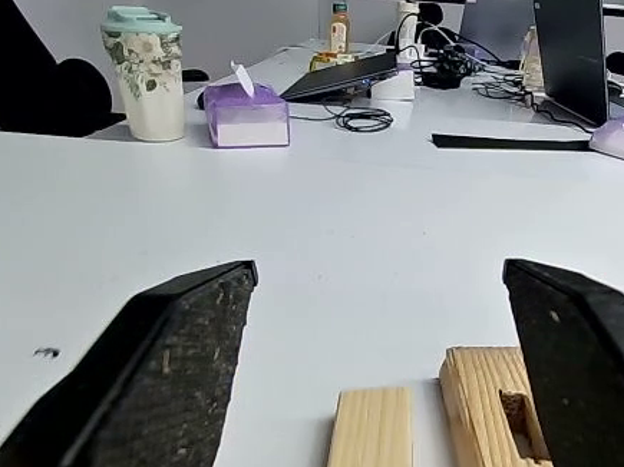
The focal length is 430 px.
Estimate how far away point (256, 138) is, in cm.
57.9
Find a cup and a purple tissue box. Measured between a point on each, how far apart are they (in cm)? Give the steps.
Cup: at (147, 73), depth ≈ 52.5 cm
Purple tissue box: at (247, 113), depth ≈ 56.3 cm
Difference in the image plane ≈ 11.5 cm
Depth difference = 56.3 - 52.5 = 3.8 cm
Distance = √(difference in the image plane² + depth difference²) = √(11.5² + 3.8²) = 12.1 cm
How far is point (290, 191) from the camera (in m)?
0.468
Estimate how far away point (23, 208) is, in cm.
38.4
